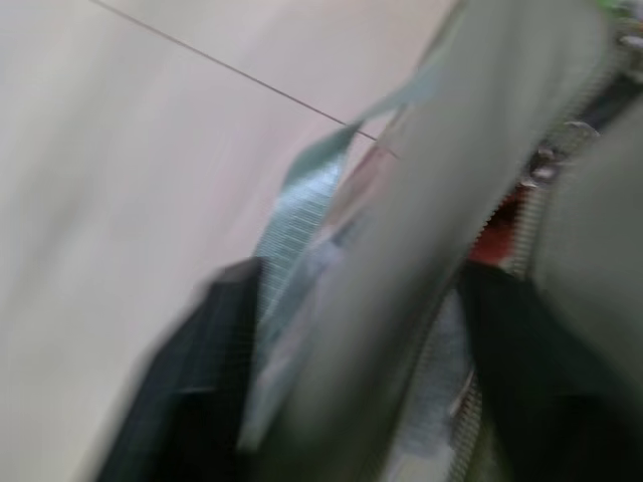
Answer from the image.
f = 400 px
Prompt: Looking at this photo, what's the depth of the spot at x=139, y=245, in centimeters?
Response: about 25.1 centimeters

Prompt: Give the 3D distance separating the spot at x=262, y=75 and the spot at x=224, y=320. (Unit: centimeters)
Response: about 25.0 centimeters

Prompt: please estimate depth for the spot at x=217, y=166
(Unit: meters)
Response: about 0.264 meters

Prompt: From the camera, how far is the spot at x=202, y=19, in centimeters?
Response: about 30.0 centimeters

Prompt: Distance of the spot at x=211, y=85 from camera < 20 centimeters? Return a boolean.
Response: false

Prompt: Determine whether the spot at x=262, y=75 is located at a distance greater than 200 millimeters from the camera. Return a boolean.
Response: true

